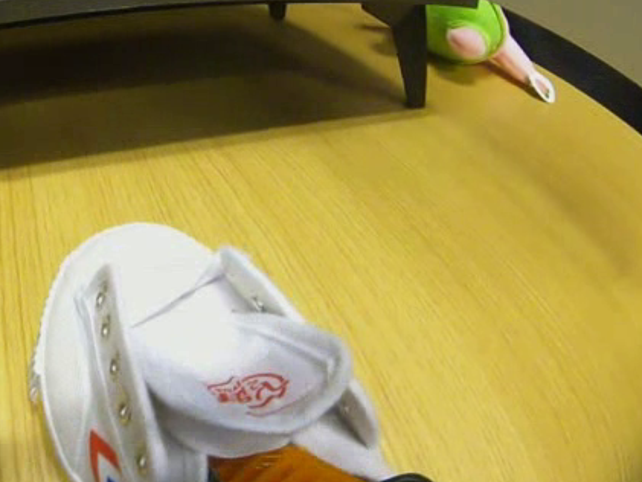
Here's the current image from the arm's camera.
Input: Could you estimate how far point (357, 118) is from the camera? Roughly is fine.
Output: 37 centimetres
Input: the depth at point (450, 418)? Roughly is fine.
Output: 21 centimetres
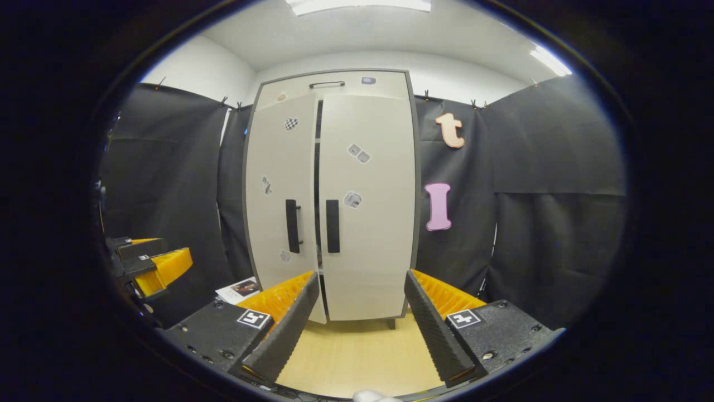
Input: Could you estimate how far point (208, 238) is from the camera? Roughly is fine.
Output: 84 centimetres
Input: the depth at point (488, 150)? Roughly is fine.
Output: 91 centimetres
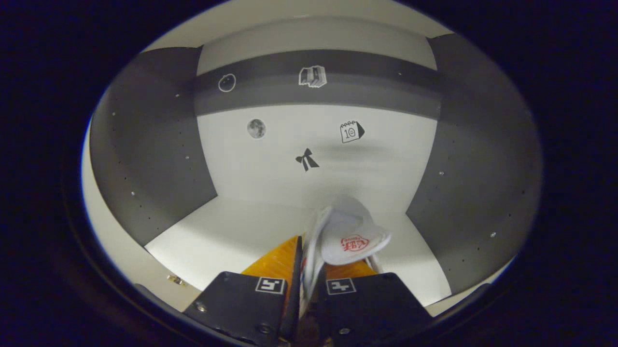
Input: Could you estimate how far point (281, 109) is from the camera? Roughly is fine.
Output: 23 centimetres
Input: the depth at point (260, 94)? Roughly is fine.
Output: 22 centimetres
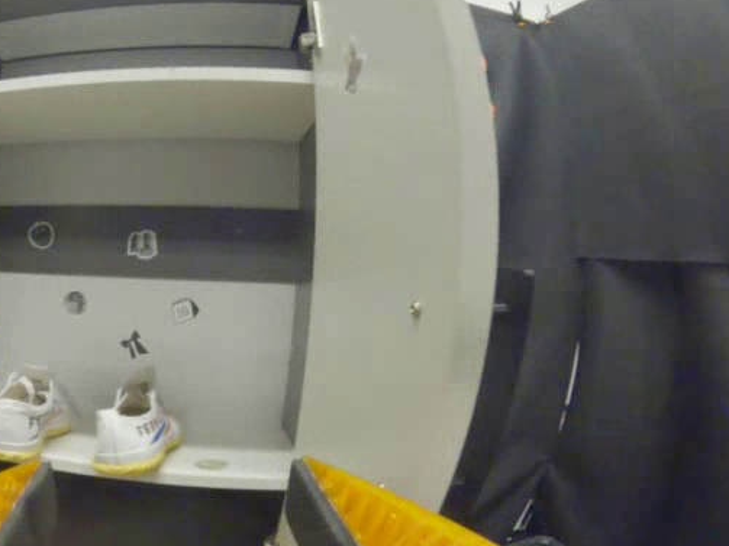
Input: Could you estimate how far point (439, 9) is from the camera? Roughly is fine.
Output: 16 centimetres
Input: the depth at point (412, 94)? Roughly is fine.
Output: 20 centimetres
